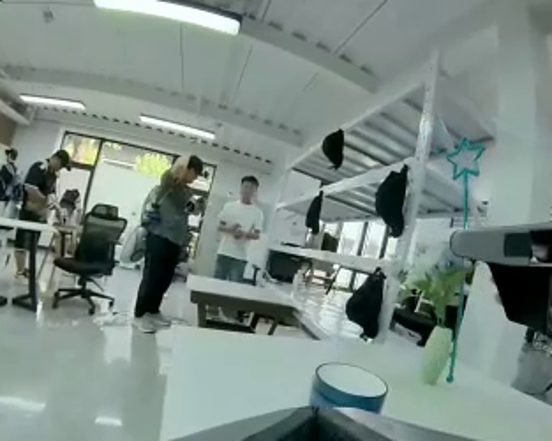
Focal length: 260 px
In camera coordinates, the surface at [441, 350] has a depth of 0.46 metres.
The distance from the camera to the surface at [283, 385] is 0.38 metres.
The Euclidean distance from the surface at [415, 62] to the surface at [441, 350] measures 2.76 metres.
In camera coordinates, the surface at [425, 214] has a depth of 1.74 metres.
